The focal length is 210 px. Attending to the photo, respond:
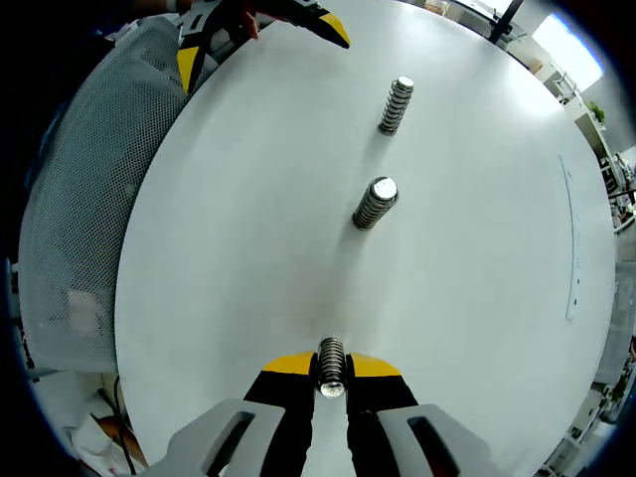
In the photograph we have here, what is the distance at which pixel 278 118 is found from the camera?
15.9cm

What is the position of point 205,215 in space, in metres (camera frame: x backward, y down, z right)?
(-0.149, -0.030, -0.098)

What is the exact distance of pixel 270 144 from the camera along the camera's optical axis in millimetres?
156

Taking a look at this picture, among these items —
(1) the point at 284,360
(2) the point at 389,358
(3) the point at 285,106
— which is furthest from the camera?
(3) the point at 285,106

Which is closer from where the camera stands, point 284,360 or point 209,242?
point 284,360

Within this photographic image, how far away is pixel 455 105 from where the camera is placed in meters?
0.166

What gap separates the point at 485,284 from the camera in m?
0.146

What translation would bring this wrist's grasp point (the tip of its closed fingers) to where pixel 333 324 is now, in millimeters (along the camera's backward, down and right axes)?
(-17, -11, 1)

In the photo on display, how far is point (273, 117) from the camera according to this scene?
0.159 m

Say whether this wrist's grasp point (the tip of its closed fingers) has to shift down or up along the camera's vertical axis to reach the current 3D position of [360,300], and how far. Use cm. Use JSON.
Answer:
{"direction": "up", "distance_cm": 2.8}

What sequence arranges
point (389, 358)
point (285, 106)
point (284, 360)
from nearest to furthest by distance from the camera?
point (284, 360) < point (389, 358) < point (285, 106)

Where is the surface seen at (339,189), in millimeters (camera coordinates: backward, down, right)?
(-152, -47, 10)

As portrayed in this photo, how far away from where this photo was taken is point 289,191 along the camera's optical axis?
15.2 centimetres

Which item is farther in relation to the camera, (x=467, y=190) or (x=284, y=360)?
(x=467, y=190)

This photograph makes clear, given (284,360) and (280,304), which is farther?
(280,304)

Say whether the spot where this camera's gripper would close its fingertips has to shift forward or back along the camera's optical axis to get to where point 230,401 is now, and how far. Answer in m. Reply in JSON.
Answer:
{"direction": "back", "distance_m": 0.071}

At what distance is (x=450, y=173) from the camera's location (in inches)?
6.13

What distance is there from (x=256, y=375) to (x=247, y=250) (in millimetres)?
96

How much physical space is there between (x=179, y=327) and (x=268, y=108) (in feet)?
0.697

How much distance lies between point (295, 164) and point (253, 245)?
71 millimetres

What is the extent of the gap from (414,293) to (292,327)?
0.303 ft

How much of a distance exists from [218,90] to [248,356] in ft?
0.895

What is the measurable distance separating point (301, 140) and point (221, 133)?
8.0cm

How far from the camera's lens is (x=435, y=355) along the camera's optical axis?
14.0 cm

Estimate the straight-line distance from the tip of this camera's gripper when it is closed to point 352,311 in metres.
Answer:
0.031

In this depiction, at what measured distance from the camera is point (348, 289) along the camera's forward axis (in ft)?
0.475

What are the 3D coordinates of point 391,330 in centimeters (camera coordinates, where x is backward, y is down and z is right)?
(-14.2, 5.7, 4.8)
